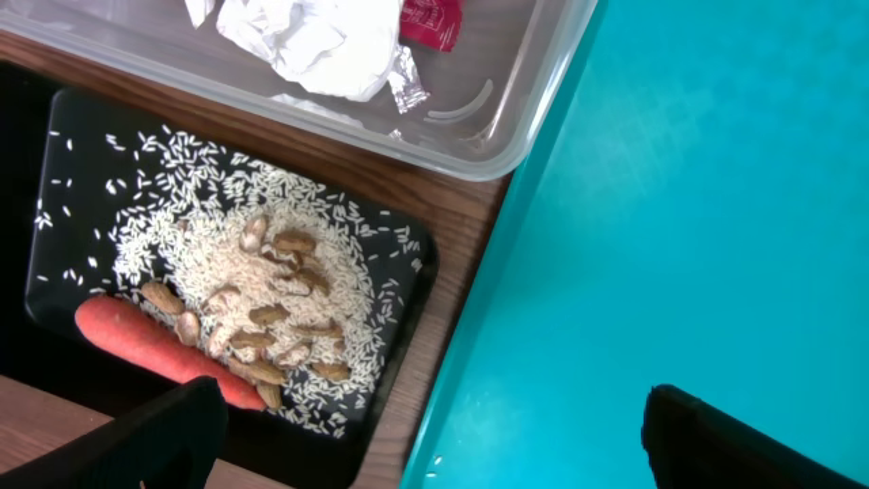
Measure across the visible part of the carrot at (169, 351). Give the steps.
Real size ~ 12.5 cm
Opposite edges: (78, 308), (257, 392)
Size in pixels = sqrt((257 - 78)**2 + (392 - 308)**2) = 198 px
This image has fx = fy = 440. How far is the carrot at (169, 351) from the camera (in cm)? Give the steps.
Depth = focal length * real size / size in pixels = 440 * 12.5 / 198 = 27.8 cm
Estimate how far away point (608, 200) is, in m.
0.25
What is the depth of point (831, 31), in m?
0.22
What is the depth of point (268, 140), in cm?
26.5
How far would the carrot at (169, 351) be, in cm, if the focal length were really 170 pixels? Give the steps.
Depth = focal length * real size / size in pixels = 170 * 12.5 / 198 = 10.7 cm
